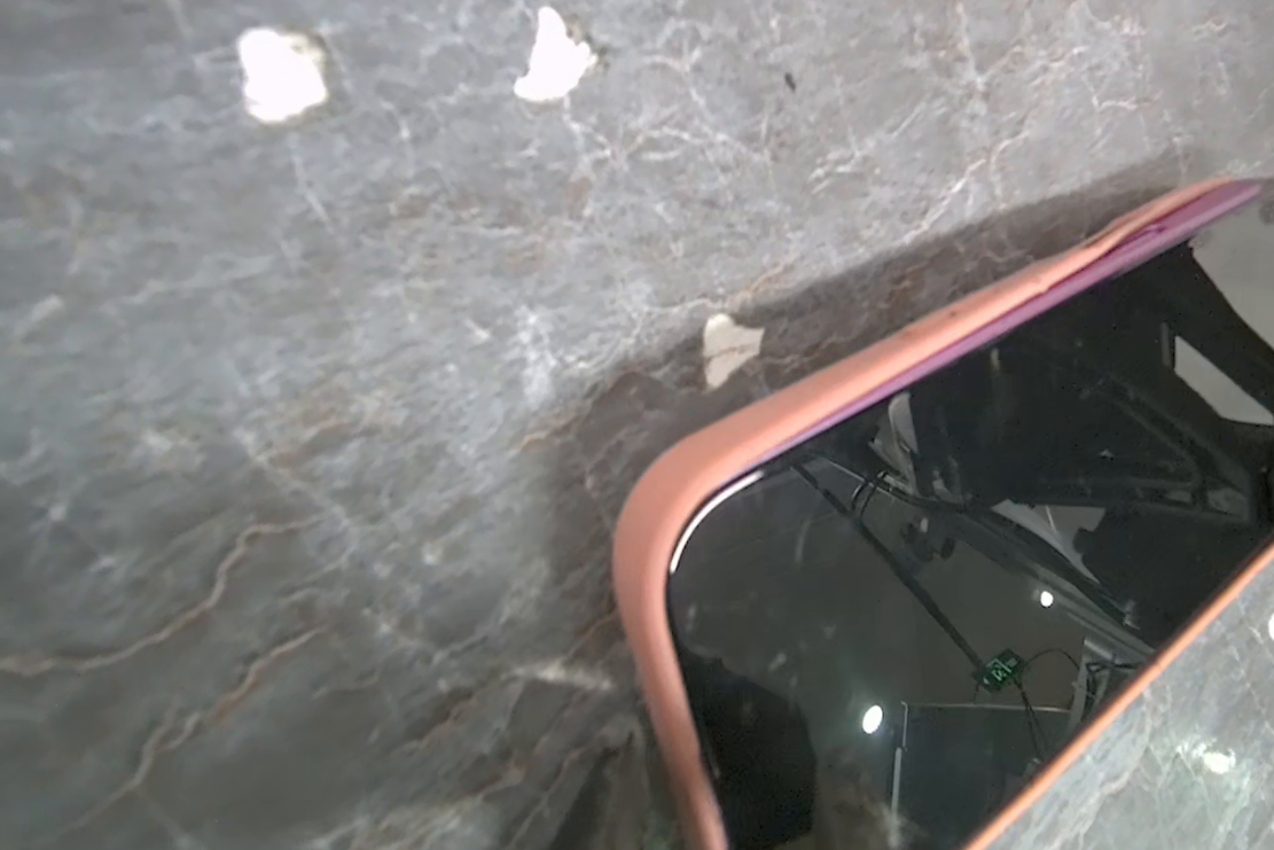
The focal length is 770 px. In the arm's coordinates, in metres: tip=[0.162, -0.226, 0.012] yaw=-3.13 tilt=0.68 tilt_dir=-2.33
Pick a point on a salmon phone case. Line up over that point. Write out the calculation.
Salmon phone case: at (646, 570)
Spot straight below the gripper: (709, 787)
Gap right in the image ≈ -0.010 m
Gap up in the image ≈ 0.027 m
Image right, in the arm's axes = (cos(yaw), sin(yaw)) = (cos(-3.13), sin(-3.13)) = (-1.000, -0.012)
Image up, in the arm's axes = (-sin(yaw), cos(yaw)) = (0.012, -1.000)
Move = gap right × image right + gap up × image up = -0.010 × (-1.000, -0.012) + 0.027 × (0.012, -1.000) = (0.010, -0.027) m
Goal = tip + move = (0.162, -0.226) + (0.010, -0.027) = (0.172, -0.253) m
Length of the move = √(0.010² + (-0.027)²) = 0.029 m
Lined up before the move (within 0.02 m)? 0.029 ≥ 0.02, so no
